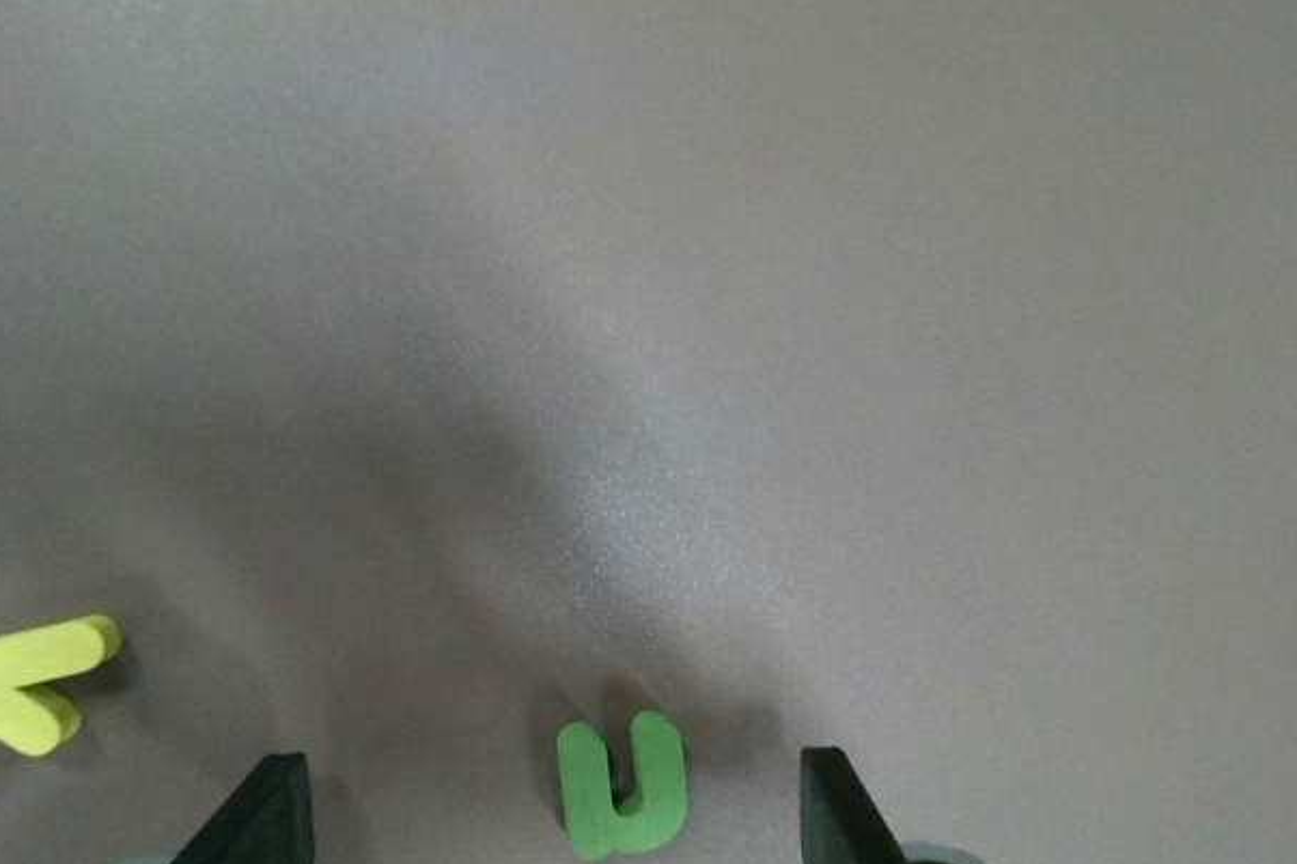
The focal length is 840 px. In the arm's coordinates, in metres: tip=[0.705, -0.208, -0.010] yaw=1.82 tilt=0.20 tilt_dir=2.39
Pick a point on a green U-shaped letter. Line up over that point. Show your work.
Green U-shaped letter: pixel (625, 830)
Going straight down, the gripper lands at: (557, 768)
Offset right in the picture: about 0.011 m
Offset up in the picture: about -0.008 m
Picture right, in the arm's axes = (cos(yaw), sin(yaw)) = (cos(1.82), sin(1.82)) = (-0.247, 0.969)
Picture up, in the arm's axes = (-sin(yaw), cos(yaw)) = (-0.969, -0.247)
Move = offset right * picture right + offset up * picture up = 0.011 * (-0.247, 0.969) + (-0.008) * (-0.969, -0.247) = (0.005, 0.013) m
Target = tip + move = (0.705, -0.208) + (0.005, 0.013) = (0.710, -0.195) m
Length of the move = sqrt(0.005^2 + 0.013^2) = 0.014 m
Lined up already (within 0.02 m)? 0.014 < 0.02, so yes
